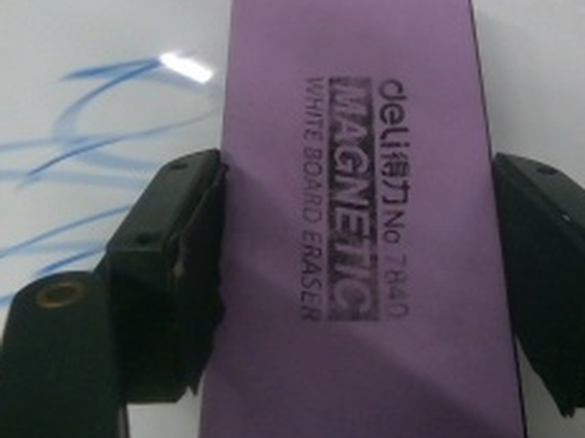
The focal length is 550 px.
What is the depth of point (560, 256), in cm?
7.1
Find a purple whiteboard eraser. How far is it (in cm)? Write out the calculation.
Position in the image: (363, 370)
Edge pixels: (226, 210), (495, 210)
Span in the image = 495 - 226 = 269 px
Real span: about 4.2 cm
Distance = focal length * real span / span in the image = 550 * 4.2 / 269 = 8.6 cm
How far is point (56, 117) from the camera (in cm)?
14.3
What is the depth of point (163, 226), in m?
0.07
